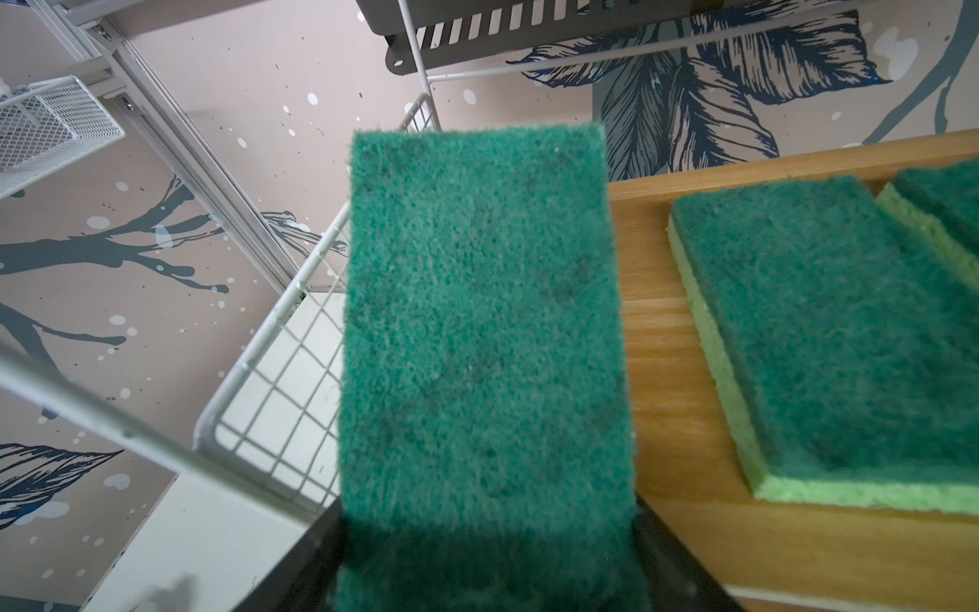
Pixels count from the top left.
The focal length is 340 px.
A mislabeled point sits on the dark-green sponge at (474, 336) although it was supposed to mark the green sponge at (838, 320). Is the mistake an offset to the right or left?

Left

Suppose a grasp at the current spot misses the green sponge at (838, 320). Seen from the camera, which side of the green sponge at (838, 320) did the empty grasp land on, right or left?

Left

